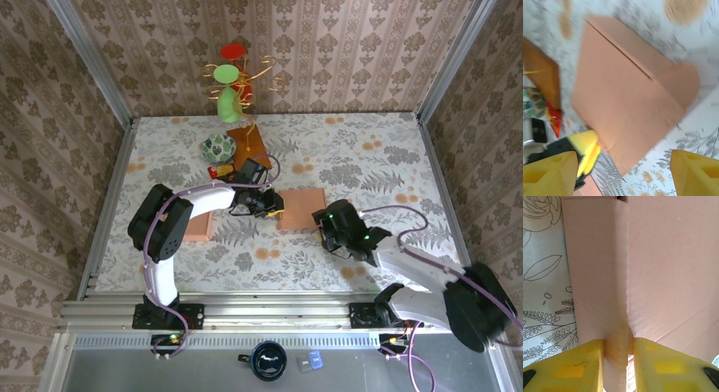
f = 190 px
Measured in the wrist cam image, the box at (682, 257)'s vertical distance from the end effector's aim line is 4.0 cm up.
In the pointing direction, the distance still to close between the jaws and the box at (682, 257) is 2.0 cm.
In the photo, the box at (682, 257) is found to the right of the gripper.
